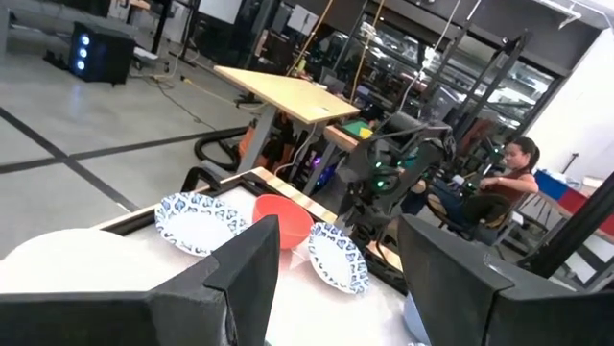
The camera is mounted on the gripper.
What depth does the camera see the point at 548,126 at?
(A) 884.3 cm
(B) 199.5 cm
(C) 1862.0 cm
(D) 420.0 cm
D
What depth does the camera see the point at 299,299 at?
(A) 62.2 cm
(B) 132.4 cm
A
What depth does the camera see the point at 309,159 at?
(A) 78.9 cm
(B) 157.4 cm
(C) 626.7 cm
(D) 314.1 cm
D
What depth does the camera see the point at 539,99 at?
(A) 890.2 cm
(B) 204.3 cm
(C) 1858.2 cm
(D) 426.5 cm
D
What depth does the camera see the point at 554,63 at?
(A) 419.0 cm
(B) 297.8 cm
A
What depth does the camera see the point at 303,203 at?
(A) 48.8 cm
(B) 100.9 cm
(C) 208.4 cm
B
